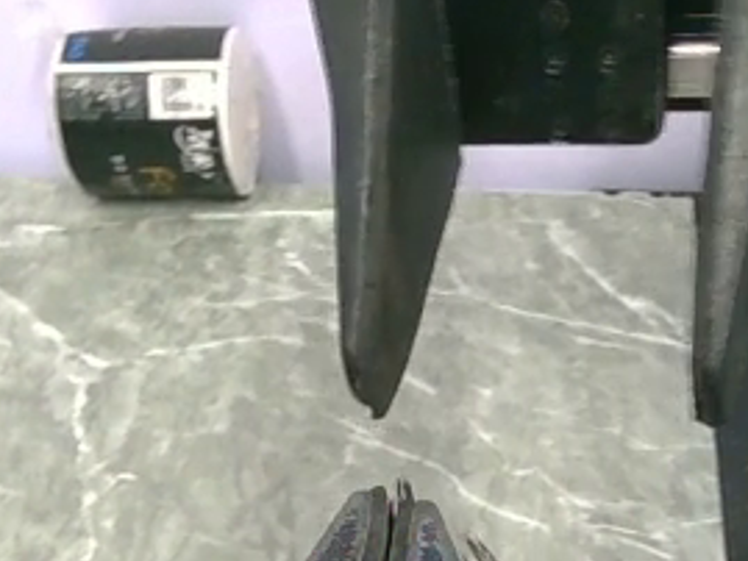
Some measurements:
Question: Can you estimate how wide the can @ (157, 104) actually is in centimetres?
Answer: 11.7 cm.

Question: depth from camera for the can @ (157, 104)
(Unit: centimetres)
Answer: 62.8 cm.

